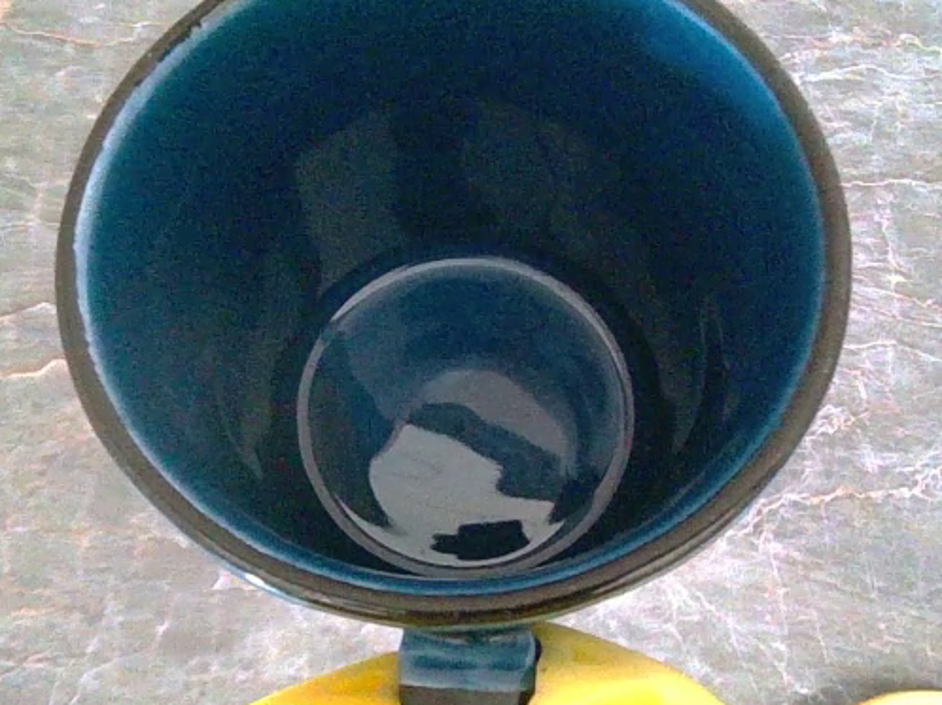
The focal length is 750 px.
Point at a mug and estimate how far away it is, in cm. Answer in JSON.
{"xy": [454, 252], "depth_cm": 13.7}
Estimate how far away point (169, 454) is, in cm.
7.8
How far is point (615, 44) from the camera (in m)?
0.096
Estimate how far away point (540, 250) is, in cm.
13.4
